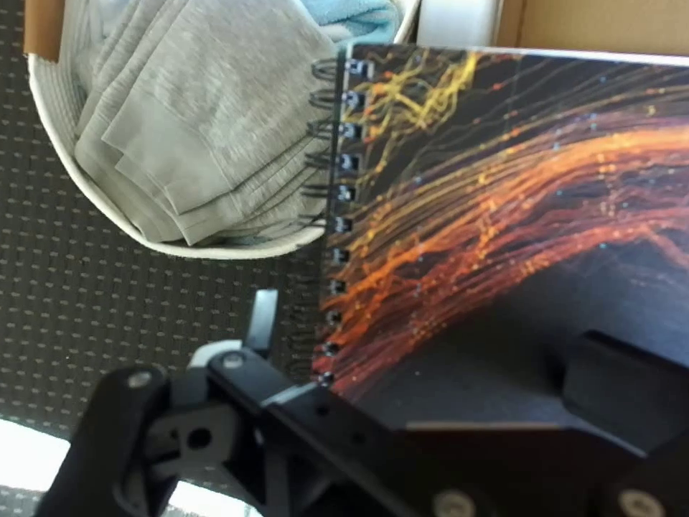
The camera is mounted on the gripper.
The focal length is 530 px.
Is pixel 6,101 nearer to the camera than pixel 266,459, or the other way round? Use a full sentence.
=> The nearer to the camera, of pixel 266,459 and pixel 6,101, is pixel 266,459.
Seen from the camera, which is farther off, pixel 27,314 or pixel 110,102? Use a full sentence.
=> In this photo, of pixel 27,314 and pixel 110,102, the more distant one is pixel 27,314.
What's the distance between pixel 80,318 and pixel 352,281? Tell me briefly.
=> Straight-line distance, pixel 80,318 to pixel 352,281: 704 millimeters.
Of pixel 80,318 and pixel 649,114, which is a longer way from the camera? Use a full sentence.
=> Out of pixel 80,318 and pixel 649,114, the one further from the camera is pixel 80,318.
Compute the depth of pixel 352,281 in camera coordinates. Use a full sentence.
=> From the look of it, pixel 352,281 is 148 millimeters from the camera.
